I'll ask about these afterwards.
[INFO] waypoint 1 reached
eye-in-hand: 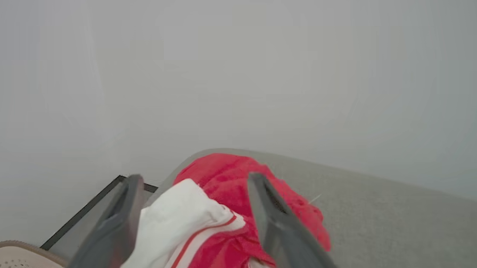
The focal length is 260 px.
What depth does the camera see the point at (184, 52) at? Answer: approximately 54.2 cm
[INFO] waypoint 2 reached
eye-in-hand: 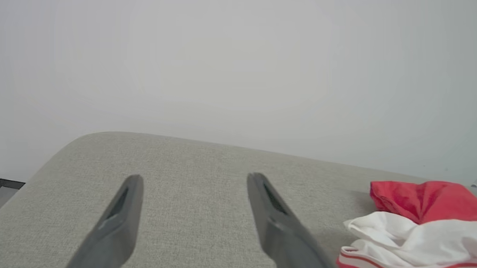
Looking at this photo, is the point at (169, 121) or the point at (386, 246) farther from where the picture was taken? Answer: the point at (169, 121)
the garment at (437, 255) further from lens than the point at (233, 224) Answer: no
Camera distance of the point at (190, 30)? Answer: approximately 52.9 cm
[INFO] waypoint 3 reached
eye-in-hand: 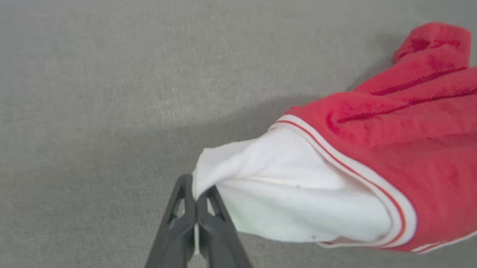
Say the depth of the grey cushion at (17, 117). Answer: approximately 22.9 cm
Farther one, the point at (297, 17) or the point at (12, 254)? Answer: the point at (297, 17)
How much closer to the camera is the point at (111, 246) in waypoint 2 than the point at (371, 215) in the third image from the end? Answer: 26.6 cm
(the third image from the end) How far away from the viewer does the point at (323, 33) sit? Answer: approximately 46.0 cm
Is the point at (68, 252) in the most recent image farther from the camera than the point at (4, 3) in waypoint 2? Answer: no
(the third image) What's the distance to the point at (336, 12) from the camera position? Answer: approximately 35.1 cm
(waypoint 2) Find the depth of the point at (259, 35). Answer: approximately 54.9 cm
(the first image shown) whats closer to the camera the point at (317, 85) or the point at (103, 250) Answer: the point at (103, 250)
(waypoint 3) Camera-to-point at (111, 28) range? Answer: approximately 28.4 cm
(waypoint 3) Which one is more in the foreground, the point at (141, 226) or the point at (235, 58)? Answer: the point at (141, 226)
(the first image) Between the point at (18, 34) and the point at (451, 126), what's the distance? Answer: approximately 78.3 cm
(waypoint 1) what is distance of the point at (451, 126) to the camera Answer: approximately 48.9 cm
